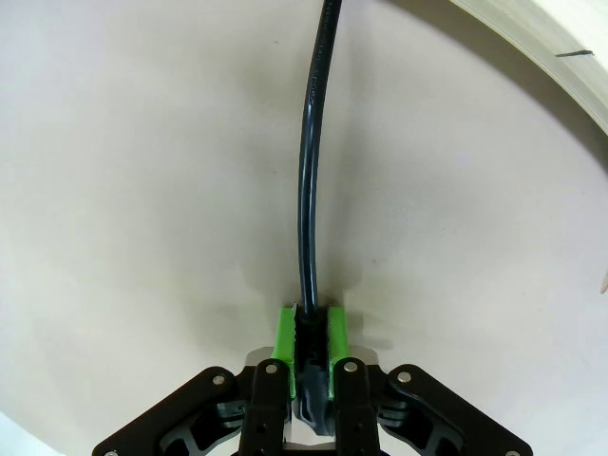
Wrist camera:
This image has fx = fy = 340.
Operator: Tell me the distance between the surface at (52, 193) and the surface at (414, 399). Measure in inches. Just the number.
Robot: 7.1
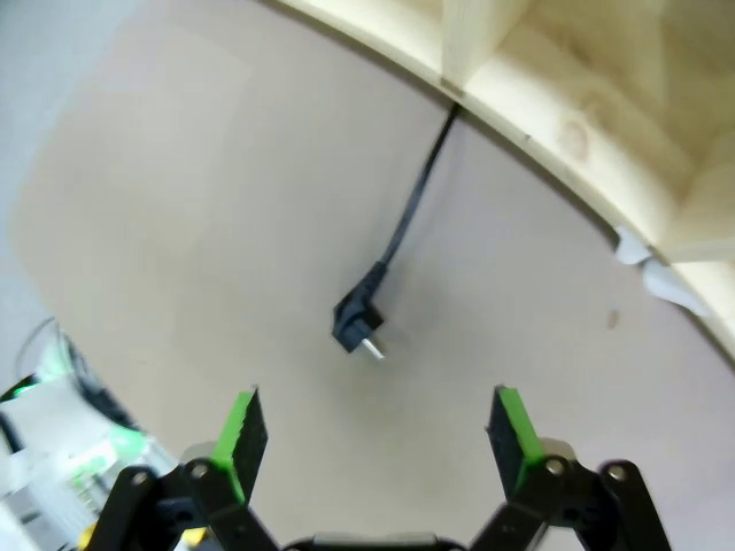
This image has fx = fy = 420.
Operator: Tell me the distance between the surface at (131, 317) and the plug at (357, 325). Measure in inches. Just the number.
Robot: 9.1
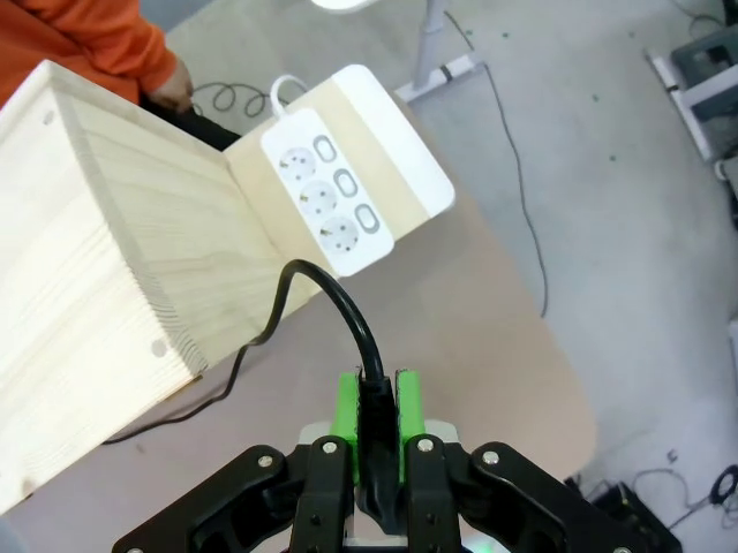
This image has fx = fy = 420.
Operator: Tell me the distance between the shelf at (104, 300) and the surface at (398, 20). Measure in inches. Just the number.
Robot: 62.3
